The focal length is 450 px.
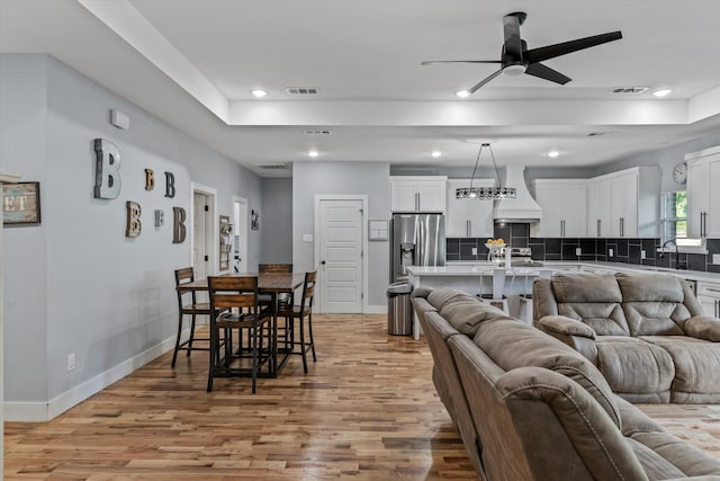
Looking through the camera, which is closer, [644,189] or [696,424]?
[696,424]

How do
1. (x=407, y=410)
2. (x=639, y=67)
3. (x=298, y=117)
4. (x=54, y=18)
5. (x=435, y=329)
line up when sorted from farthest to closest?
(x=298, y=117)
(x=639, y=67)
(x=407, y=410)
(x=54, y=18)
(x=435, y=329)

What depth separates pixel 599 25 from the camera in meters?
3.27

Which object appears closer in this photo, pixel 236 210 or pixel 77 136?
pixel 77 136

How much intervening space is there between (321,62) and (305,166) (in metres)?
3.72

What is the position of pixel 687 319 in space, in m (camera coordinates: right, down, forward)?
(2.79, 0.67, 3.84)

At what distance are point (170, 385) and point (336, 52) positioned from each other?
10.4ft

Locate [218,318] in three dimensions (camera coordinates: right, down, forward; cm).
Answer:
(-129, 71, 413)

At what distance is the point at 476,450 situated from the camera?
2.06 meters

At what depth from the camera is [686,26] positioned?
10.8ft

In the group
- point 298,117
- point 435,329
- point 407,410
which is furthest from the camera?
point 298,117

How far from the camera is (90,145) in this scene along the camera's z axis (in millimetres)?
3684

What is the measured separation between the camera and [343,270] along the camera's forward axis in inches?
302

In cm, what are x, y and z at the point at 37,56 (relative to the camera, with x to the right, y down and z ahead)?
(-229, -130, 320)

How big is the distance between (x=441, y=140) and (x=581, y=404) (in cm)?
514

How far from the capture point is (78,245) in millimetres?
3531

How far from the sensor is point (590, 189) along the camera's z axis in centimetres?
795

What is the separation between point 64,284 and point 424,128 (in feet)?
12.7

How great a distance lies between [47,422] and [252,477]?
5.80ft

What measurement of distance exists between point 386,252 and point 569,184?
11.5 ft

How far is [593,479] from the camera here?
3.74 ft

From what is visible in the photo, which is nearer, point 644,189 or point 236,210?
point 644,189

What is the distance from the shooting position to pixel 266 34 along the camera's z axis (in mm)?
3410
